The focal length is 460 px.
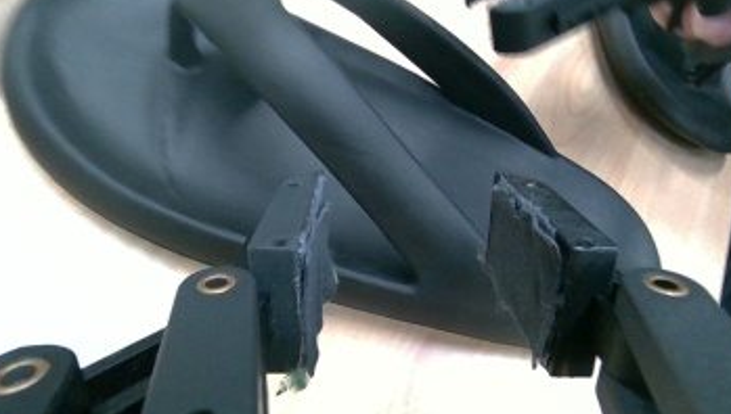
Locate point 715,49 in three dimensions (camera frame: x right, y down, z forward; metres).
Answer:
(0.162, -0.073, 0.208)

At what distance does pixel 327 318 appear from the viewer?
0.17 m

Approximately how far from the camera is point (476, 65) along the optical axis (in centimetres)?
20.8

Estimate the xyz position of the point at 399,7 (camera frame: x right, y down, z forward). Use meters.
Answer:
(0.014, -0.084, 0.191)

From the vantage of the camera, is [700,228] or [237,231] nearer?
[237,231]

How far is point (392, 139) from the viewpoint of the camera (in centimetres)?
14.4

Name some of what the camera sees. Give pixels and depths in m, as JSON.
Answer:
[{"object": "strap", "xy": [361, 149], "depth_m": 0.142}]

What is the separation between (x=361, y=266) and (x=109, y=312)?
0.09 metres

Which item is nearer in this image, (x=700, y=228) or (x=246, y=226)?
(x=246, y=226)

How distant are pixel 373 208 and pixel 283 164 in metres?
0.04

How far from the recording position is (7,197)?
0.15 meters

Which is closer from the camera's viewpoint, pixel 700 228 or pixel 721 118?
pixel 700 228

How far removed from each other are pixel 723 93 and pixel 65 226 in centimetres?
39.1

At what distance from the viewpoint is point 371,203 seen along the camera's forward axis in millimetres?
149

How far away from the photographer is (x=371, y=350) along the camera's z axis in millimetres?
175

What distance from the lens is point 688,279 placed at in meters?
0.07

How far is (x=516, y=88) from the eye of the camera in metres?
0.26

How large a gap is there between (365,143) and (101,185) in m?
0.09
